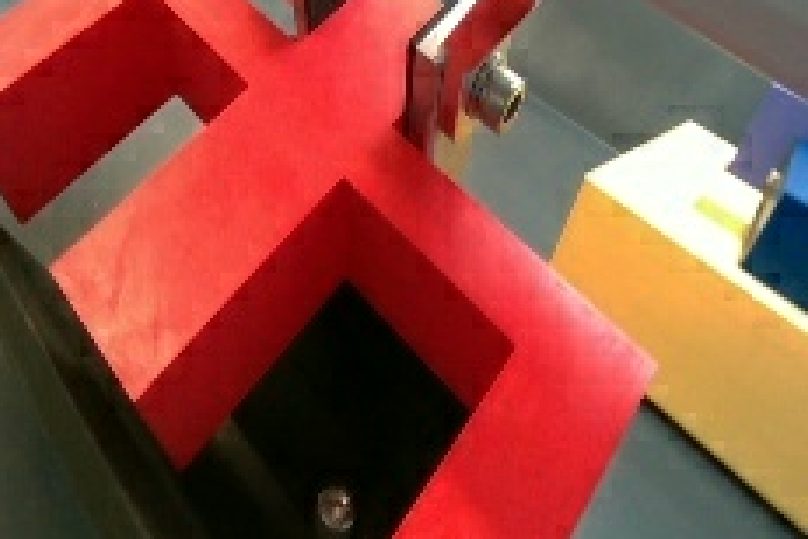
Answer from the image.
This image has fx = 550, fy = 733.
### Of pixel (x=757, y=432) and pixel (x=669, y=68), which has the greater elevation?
Pixel (x=669, y=68)

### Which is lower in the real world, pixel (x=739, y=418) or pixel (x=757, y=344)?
Pixel (x=739, y=418)

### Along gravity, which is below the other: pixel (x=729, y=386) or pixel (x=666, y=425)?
Pixel (x=666, y=425)

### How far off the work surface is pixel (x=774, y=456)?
1.7 cm

